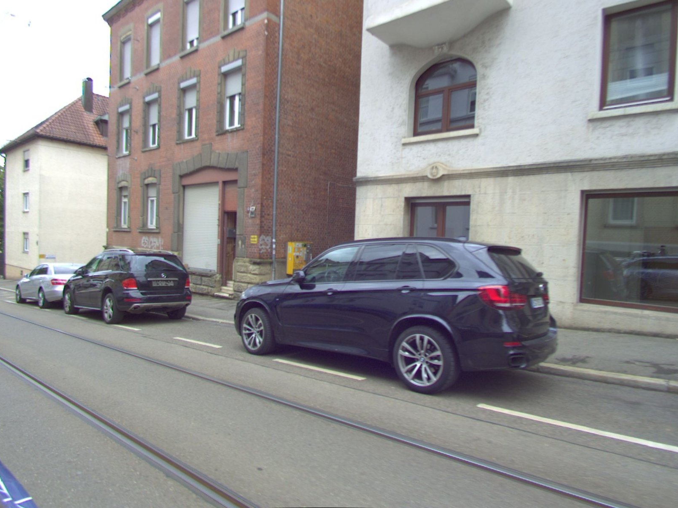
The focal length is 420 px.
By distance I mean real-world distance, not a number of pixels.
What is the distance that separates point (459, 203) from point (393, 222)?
1.53 metres

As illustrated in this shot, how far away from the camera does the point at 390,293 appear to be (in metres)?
4.98

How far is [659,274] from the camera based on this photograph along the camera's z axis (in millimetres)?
11020

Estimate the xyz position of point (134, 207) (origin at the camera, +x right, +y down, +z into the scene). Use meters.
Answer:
(-8.86, -1.95, 17.99)

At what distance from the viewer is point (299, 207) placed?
13954 millimetres

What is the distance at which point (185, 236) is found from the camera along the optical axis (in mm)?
15724

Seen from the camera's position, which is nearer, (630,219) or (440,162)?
(440,162)

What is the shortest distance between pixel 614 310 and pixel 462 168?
3.62 m

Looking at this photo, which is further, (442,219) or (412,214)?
(442,219)

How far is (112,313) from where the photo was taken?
9.73 metres

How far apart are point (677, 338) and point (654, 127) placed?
317cm

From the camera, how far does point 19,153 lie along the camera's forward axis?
2955cm

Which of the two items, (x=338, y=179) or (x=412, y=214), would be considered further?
(x=338, y=179)

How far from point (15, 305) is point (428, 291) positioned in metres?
15.9

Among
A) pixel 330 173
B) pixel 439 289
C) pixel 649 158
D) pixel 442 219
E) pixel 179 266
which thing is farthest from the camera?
pixel 330 173

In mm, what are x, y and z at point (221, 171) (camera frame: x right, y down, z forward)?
(-3937, -2705, 14065)

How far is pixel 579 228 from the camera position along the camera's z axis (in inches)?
290

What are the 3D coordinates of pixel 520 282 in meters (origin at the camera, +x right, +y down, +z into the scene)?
(1.78, 0.28, 4.23)

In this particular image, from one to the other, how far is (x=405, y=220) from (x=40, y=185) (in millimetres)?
27198

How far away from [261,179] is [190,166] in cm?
389

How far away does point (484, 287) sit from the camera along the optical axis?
14.1 feet

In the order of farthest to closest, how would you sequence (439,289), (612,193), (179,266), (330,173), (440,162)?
(330,173) > (179,266) > (440,162) > (612,193) > (439,289)

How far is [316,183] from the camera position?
1455cm
